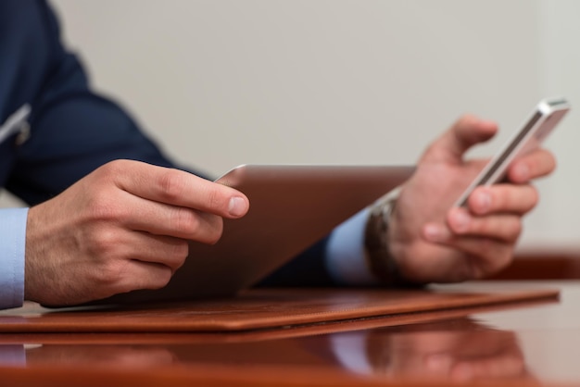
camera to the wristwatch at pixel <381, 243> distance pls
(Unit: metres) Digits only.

0.992

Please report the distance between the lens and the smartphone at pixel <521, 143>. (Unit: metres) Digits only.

0.860

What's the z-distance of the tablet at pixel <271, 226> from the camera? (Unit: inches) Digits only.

30.7

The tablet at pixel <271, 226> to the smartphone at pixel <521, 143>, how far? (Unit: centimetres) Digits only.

18.9

